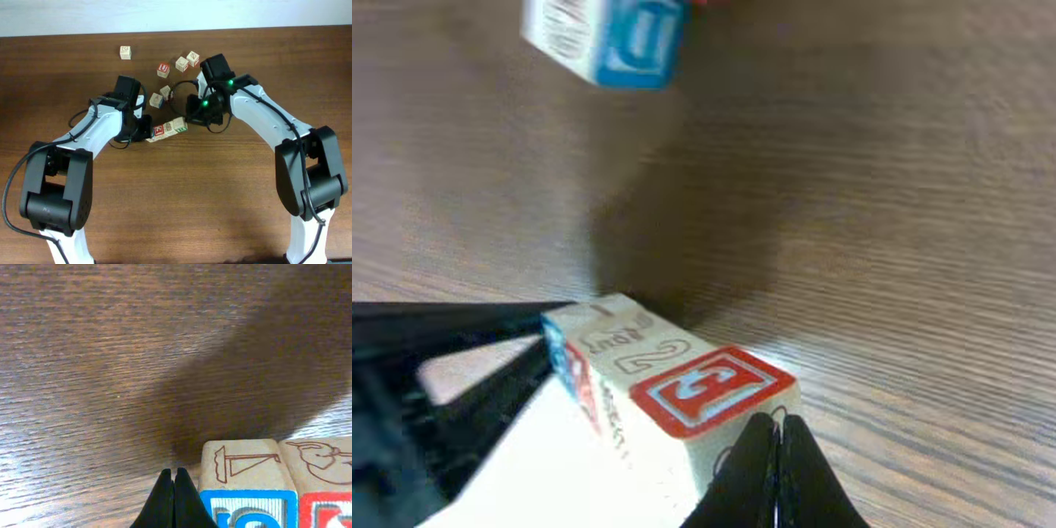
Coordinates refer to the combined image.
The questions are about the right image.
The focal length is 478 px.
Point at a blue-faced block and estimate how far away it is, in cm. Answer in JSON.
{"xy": [601, 35], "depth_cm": 12.9}
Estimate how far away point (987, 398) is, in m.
0.132
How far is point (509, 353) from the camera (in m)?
0.261
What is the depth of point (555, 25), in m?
0.136
